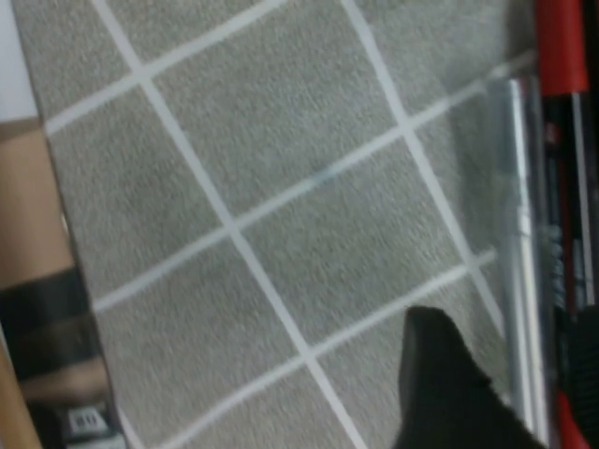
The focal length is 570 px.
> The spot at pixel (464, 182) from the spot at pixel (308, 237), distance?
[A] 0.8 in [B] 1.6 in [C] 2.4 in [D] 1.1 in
B
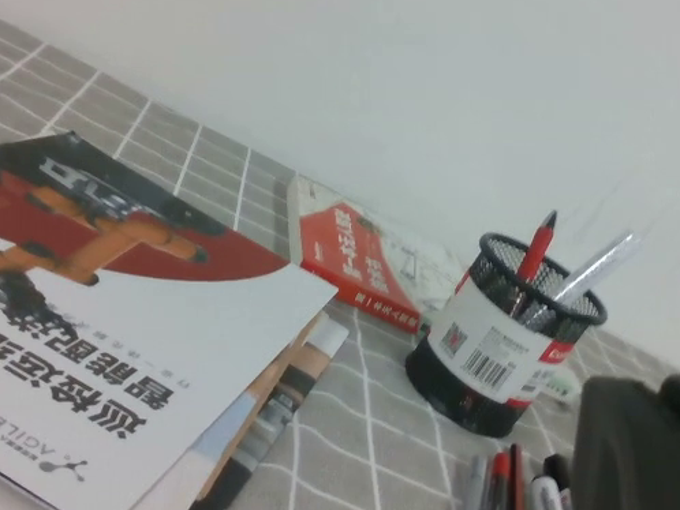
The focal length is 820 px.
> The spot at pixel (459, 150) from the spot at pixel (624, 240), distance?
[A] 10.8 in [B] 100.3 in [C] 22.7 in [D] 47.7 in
A
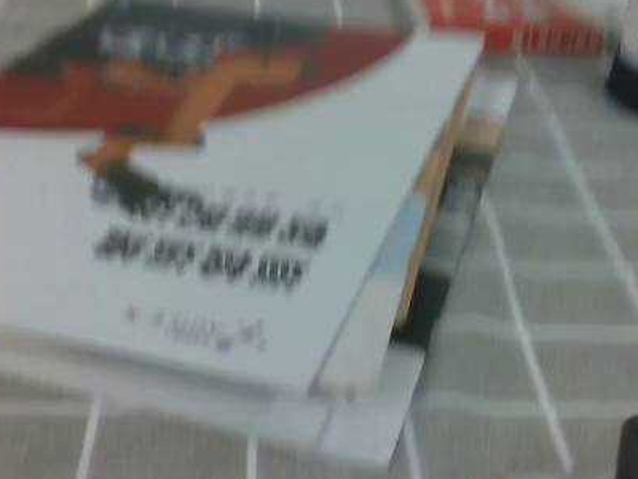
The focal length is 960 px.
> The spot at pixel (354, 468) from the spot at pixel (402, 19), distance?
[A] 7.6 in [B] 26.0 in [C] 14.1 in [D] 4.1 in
C
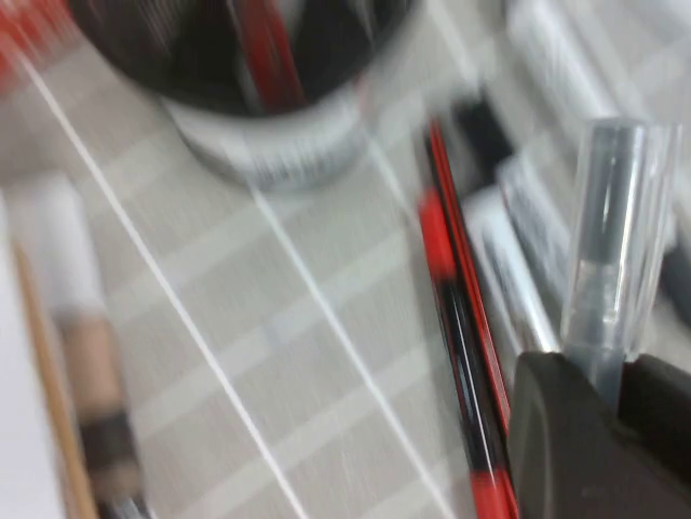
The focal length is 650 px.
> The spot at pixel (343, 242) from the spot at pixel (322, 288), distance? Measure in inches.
0.8 in
